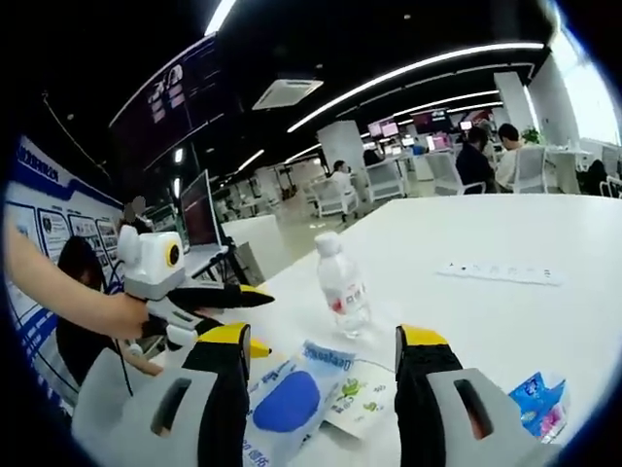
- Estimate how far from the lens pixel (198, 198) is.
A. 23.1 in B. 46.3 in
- A
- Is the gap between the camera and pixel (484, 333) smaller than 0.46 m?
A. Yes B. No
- A
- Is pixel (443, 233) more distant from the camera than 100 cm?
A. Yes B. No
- B
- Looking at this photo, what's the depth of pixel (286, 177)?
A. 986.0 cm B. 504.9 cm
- B
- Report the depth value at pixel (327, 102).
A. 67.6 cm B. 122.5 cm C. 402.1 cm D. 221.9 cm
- C
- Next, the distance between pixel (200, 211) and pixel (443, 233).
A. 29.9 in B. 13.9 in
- A
